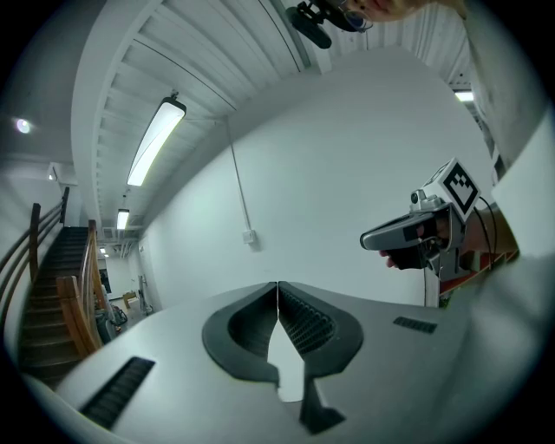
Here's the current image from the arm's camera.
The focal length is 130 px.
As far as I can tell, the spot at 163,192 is 1758 mm from the camera.
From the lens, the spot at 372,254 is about 611 mm away.
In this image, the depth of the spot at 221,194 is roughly 1102 mm.
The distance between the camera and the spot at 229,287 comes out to 1056 mm.
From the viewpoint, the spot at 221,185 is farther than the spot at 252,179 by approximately 152 mm.
